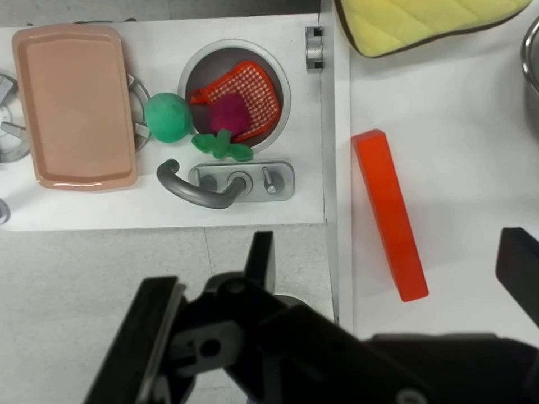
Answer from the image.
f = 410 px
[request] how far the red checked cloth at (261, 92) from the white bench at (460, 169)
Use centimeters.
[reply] approx. 43.7 cm
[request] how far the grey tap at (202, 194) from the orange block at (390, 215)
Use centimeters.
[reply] approx. 30.1 cm
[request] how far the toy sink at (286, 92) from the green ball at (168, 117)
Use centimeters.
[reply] approx. 16.5 cm
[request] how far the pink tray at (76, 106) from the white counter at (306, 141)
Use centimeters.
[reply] approx. 32.2 cm
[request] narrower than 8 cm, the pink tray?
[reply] no
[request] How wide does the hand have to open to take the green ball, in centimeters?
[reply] approx. 5.9 cm
